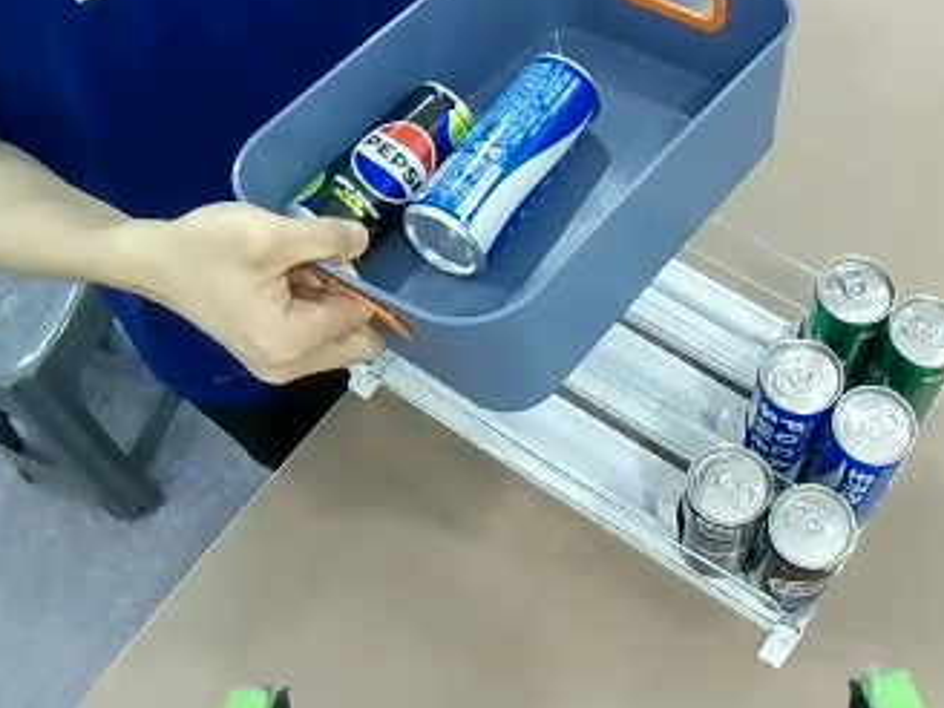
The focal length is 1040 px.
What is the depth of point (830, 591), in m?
0.696
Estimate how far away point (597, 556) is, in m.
0.715
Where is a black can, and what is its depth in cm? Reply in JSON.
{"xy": [389, 162], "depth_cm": 54.0}
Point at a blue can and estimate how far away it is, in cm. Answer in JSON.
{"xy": [505, 156], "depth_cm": 53.4}
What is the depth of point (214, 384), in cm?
82.7
